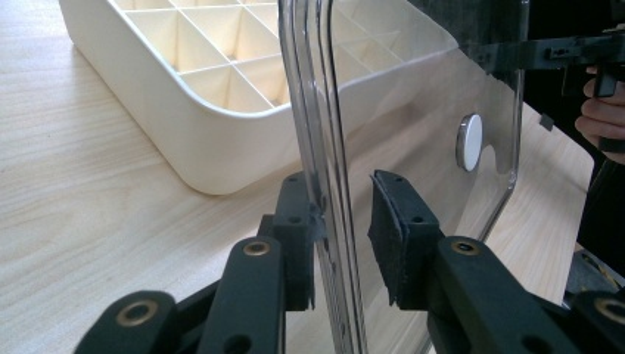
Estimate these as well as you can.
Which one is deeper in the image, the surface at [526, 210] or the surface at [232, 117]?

surface at [526, 210]

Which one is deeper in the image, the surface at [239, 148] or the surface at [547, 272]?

surface at [547, 272]

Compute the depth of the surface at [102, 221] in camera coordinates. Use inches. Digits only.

7

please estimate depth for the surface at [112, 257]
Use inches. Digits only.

6

